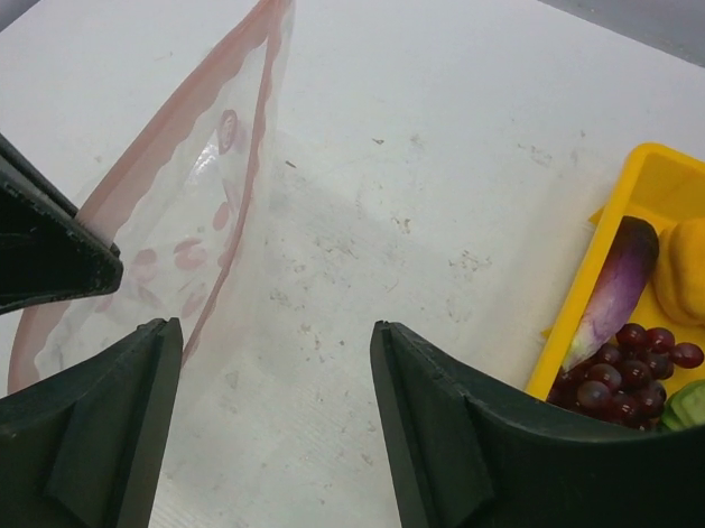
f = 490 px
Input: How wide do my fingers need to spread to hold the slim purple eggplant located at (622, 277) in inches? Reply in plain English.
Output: Something like 1.3 inches.
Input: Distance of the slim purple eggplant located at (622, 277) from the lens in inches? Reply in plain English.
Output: Around 14.5 inches.
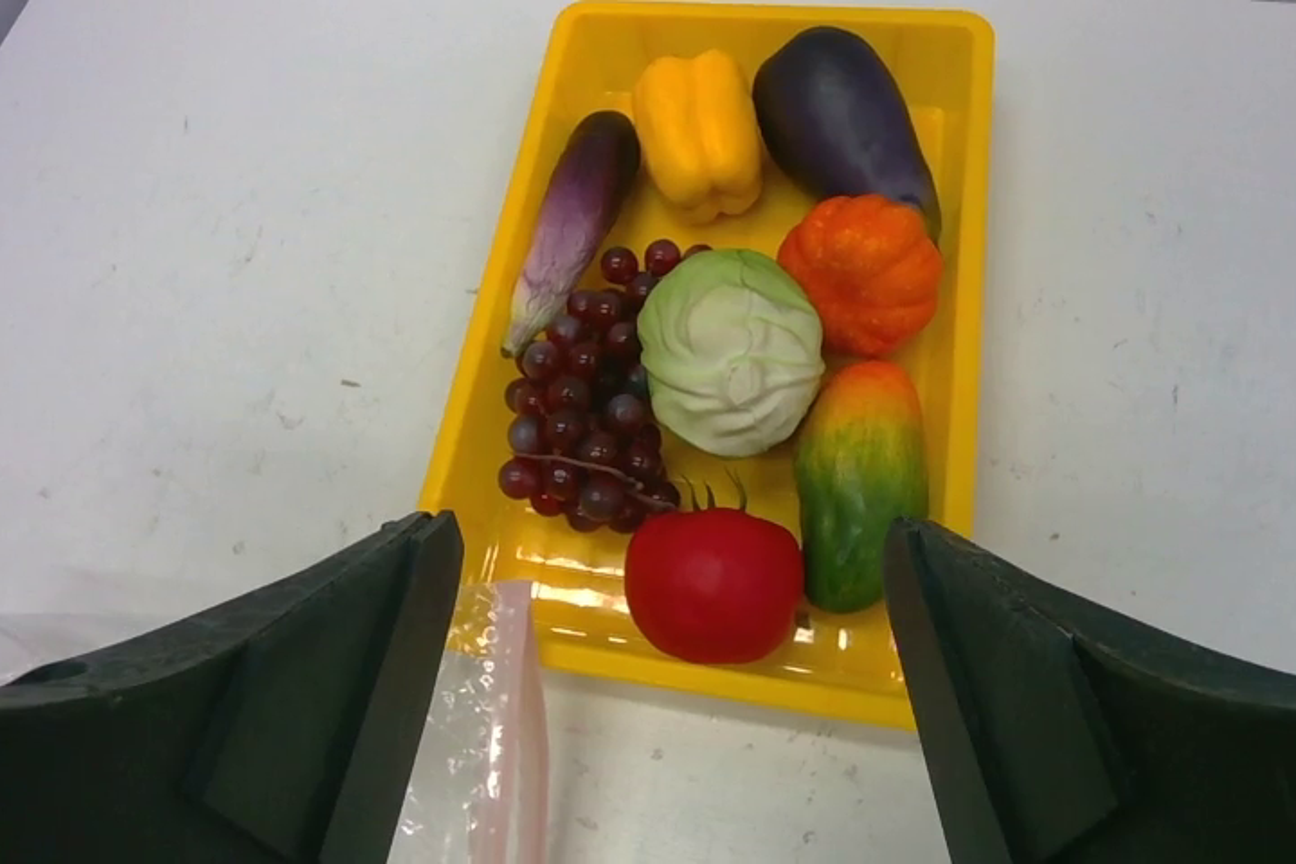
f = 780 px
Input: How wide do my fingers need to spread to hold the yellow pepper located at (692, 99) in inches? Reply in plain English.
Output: Something like 2.5 inches.
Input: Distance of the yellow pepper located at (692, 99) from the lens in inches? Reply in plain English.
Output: Around 16.3 inches.
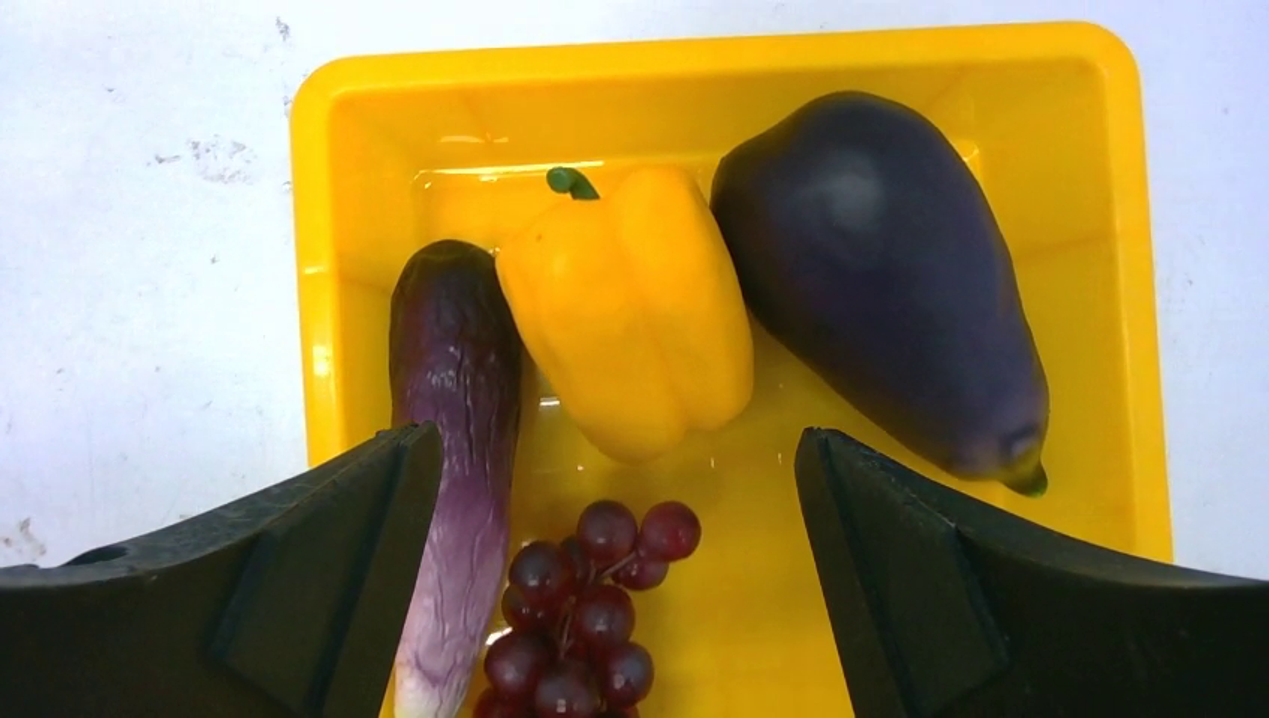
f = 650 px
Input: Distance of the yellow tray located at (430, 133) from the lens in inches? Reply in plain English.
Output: Around 8.3 inches.
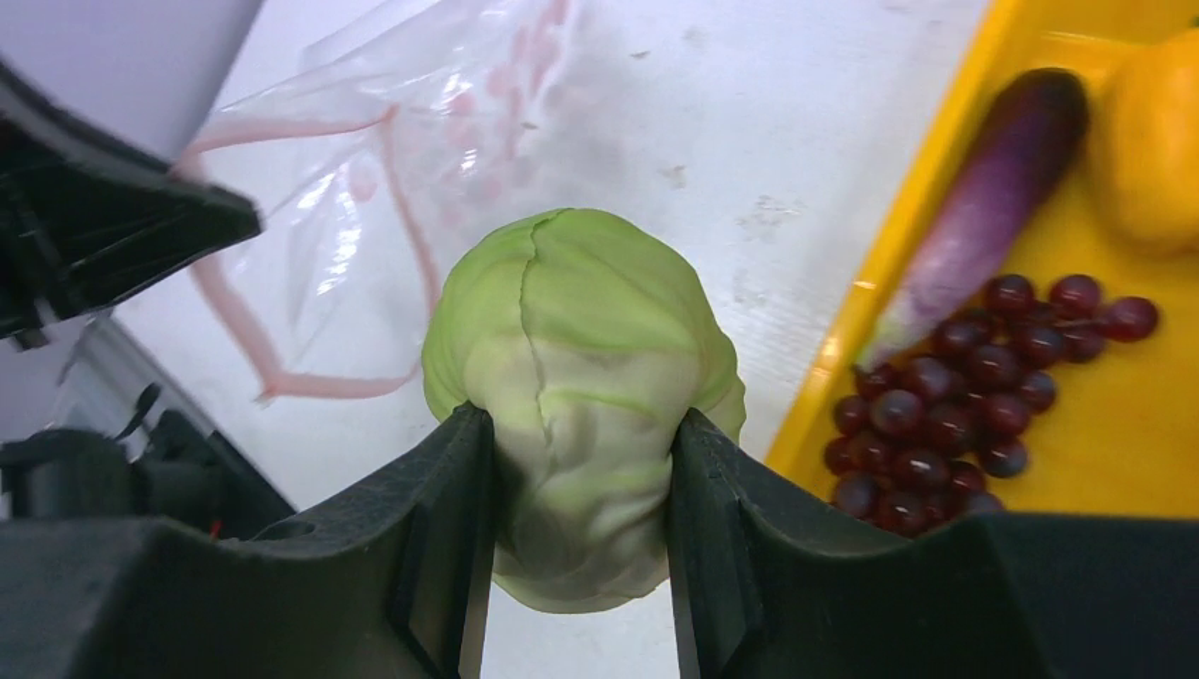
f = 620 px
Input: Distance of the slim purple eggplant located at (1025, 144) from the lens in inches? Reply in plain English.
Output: Around 10.5 inches.
